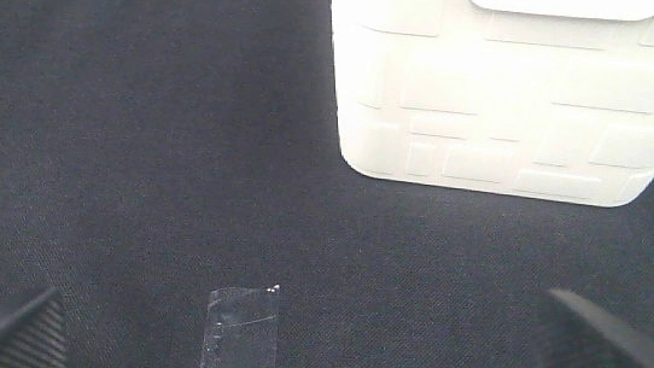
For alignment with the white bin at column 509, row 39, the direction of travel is right.
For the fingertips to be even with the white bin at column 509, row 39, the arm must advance 20.1 centimetres.
